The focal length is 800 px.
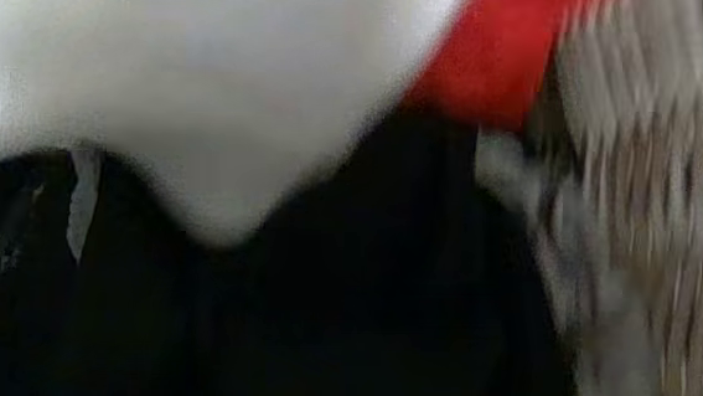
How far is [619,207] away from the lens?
0.211 m

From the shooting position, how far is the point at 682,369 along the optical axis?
180mm

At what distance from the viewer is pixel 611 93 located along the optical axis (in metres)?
0.207

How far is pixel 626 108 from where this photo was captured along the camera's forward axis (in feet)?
0.668
